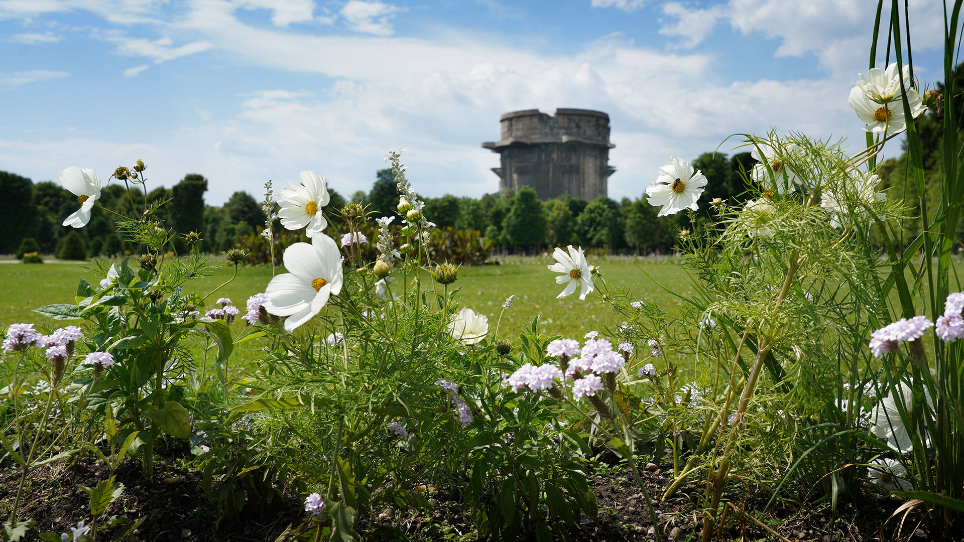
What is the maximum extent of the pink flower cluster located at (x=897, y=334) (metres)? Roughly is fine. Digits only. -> 0.05
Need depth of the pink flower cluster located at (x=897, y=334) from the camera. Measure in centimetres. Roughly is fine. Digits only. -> 50
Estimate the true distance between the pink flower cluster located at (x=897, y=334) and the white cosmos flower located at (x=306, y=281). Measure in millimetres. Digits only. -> 449
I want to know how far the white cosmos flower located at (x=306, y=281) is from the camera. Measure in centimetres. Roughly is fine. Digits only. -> 52
